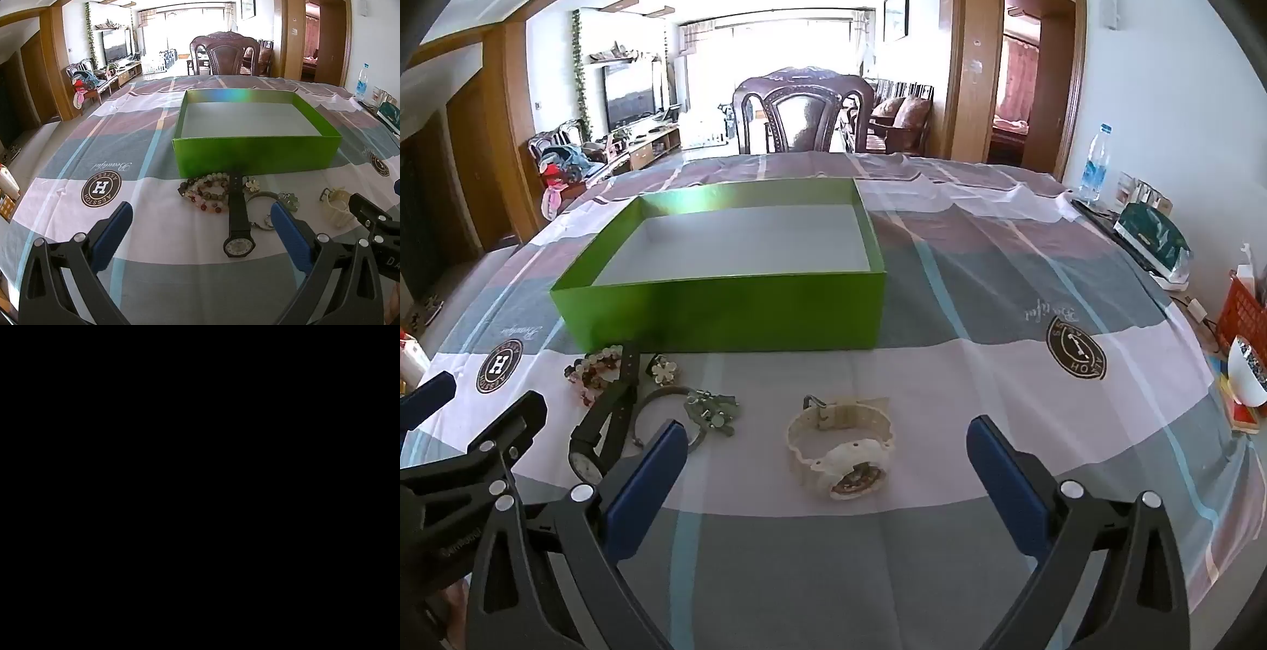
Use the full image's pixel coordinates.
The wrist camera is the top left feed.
Find the depth of the empty green box located at (258,153).
(1) 22.4 cm
(2) 14.3 cm
(3) 35.1 cm
(4) 55.0 cm
(1)

How far do you reckon the empty green box located at (258,153) is from the black watch located at (238,219)?
(1) 9.9 cm
(2) 6.1 cm
(1)

From the camera, how far is the flower clip located at (251,184)?
(1) 39.7 cm
(2) 22.8 cm
(3) 120.1 cm
(4) 69.0 cm
(2)

